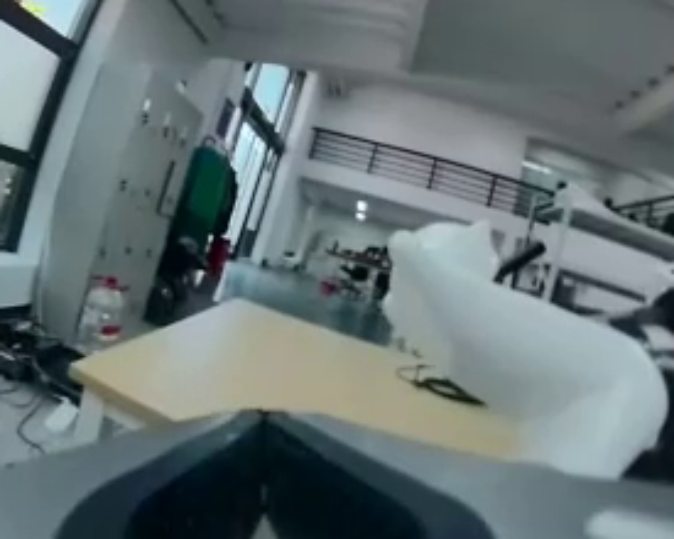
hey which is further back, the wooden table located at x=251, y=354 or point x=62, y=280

Point x=62, y=280

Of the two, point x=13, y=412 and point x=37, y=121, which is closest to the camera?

Point x=13, y=412

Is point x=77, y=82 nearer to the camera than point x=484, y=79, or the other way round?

Point x=77, y=82

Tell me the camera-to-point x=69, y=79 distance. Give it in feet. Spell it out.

Six feet

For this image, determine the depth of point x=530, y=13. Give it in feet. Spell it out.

Six feet

